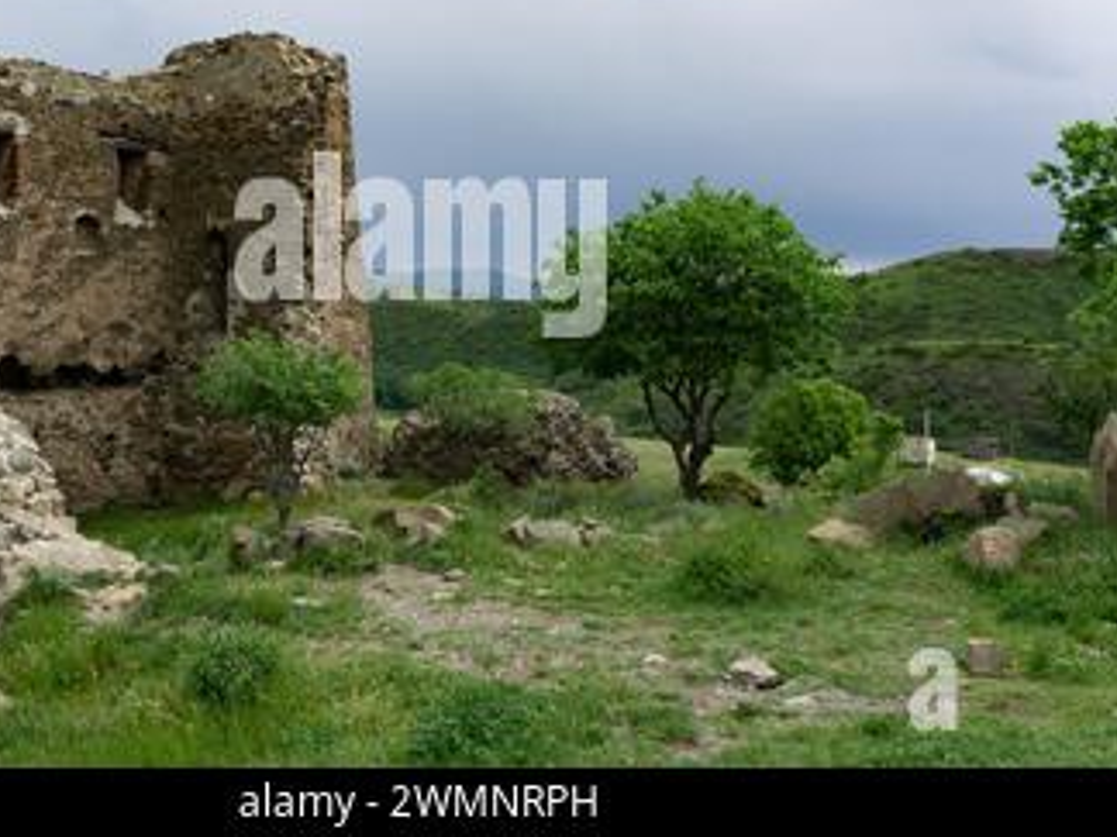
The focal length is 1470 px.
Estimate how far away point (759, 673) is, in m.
10.023
